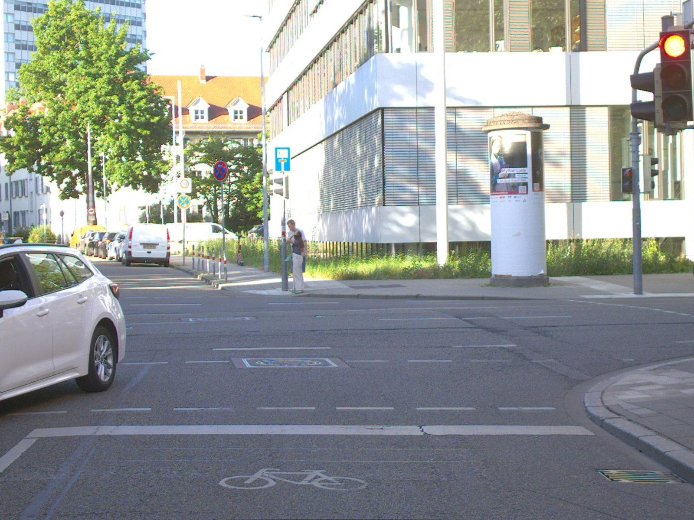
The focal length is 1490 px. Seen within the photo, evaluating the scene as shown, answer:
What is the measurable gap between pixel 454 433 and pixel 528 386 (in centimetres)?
335

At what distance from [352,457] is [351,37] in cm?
5006

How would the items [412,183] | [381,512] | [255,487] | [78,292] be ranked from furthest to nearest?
[412,183]
[78,292]
[255,487]
[381,512]

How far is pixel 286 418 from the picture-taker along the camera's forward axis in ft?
39.9

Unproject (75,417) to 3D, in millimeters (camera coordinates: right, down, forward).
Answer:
(-2254, 1297, 12333)

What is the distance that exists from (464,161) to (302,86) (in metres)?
33.1

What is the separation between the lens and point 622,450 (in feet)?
35.4

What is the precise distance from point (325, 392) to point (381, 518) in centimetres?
568

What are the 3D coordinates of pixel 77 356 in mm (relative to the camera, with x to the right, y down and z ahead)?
(-2404, 857, 13230)

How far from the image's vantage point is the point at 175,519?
7.99m

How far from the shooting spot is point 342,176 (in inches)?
2429

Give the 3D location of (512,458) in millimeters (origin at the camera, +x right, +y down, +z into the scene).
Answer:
(1148, 1367, 10306)

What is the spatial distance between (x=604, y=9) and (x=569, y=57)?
2.02 metres

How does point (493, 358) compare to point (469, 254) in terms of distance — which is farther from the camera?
point (469, 254)

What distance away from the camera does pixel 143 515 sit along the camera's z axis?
26.5ft

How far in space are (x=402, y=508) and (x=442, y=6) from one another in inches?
1581

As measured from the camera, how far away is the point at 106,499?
338 inches

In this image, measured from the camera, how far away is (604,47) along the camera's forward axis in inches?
1886

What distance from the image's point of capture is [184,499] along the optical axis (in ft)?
28.0

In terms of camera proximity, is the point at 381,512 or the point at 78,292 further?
the point at 78,292

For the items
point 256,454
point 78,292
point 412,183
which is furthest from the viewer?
point 412,183

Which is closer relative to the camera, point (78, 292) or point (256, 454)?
point (256, 454)

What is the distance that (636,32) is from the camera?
47889mm
